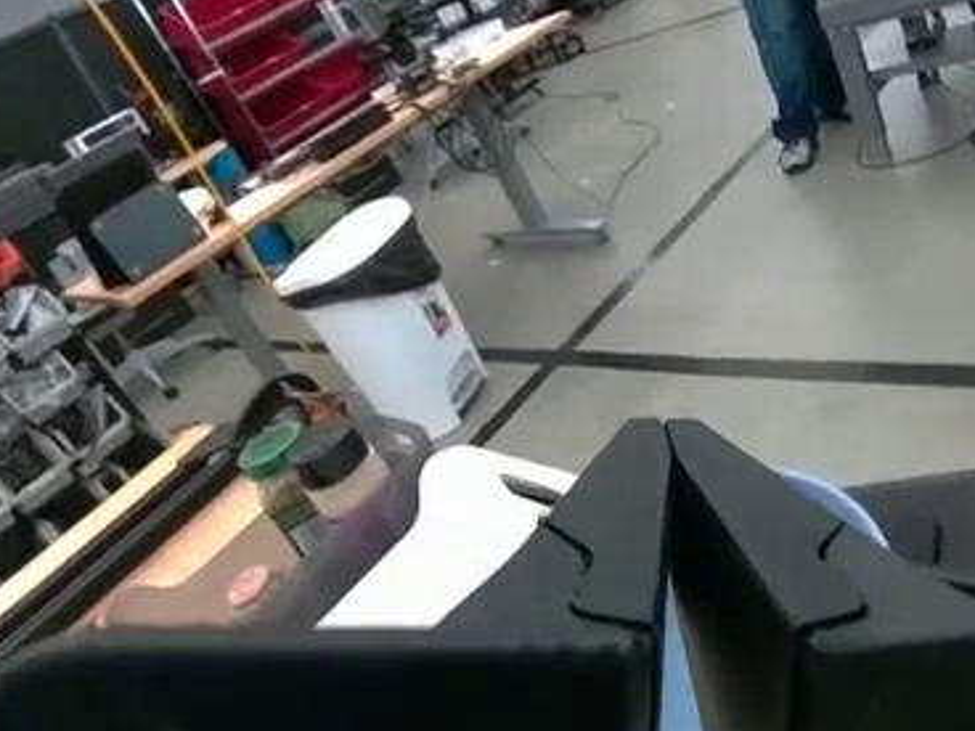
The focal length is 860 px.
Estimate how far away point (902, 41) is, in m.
2.767
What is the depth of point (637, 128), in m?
4.144
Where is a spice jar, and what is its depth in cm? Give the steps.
Pixel: (263, 462)
Endpoints: (266, 429), (290, 540)
Span in pixels = √((290 - 266)² + (540 - 429)²) = 114 px
Physical span ≈ 7.2 cm
Distance = focal length × physical span / span in pixels = 860 × 7.2 / 114 = 54.3 cm
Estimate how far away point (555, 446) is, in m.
2.182
